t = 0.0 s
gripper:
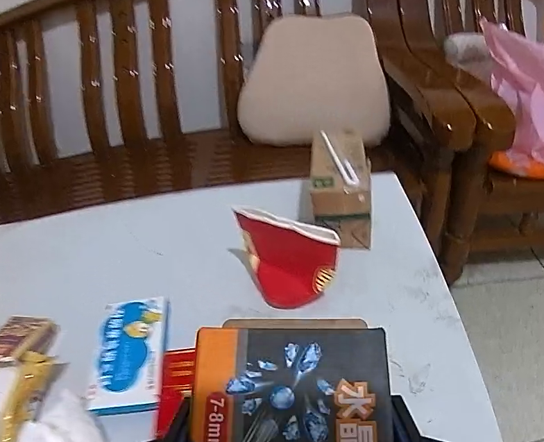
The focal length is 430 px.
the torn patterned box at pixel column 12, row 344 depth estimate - 33.0 centimeters.
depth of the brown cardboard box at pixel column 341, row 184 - 38.9 centimeters.
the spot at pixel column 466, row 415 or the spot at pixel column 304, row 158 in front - The spot at pixel column 466, row 415.
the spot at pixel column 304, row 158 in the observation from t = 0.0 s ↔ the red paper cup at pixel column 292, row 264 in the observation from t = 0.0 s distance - 78.3 centimeters.
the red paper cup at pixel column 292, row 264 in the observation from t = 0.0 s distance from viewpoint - 35.9 centimeters.
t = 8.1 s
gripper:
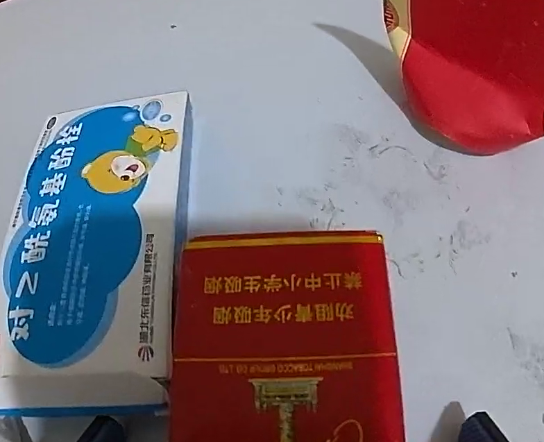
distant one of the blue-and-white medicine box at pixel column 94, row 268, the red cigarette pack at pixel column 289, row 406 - The blue-and-white medicine box.
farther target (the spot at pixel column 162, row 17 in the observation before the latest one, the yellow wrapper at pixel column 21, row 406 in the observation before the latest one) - The spot at pixel column 162, row 17 in the observation before the latest one.
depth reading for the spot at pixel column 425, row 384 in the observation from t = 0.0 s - 29.2 centimeters.
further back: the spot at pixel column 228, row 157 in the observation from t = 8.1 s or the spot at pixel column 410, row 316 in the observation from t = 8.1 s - The spot at pixel column 228, row 157 in the observation from t = 8.1 s.
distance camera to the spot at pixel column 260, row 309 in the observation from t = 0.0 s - 37.7 centimeters.
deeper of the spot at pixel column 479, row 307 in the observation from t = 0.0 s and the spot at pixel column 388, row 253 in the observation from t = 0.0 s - The spot at pixel column 479, row 307 in the observation from t = 0.0 s.
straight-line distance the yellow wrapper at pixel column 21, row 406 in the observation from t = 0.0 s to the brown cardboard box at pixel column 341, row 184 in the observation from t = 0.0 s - 33.8 centimeters.
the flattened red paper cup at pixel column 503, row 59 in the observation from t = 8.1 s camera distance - 13.3 centimeters.
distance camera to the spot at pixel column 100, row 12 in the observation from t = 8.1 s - 24.9 centimeters.
